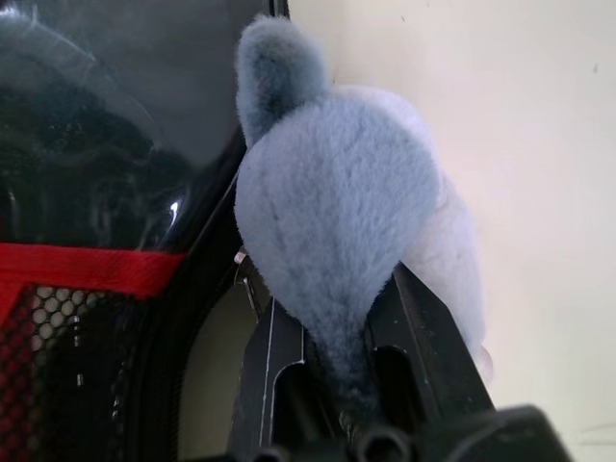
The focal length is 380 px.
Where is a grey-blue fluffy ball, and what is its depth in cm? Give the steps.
Position in the image: (338, 212)
Edge pixels: (251, 258), (439, 166)
Span in the image = √((439 − 251)² + (258 − 166)²) = 209 px
Physical span ≈ 3.8 cm
Distance = focal length × physical span ÷ span in the image = 380 × 3.8 ÷ 209 = 6.9 cm
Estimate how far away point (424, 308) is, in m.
0.063
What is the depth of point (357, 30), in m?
0.117
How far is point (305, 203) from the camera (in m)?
0.065
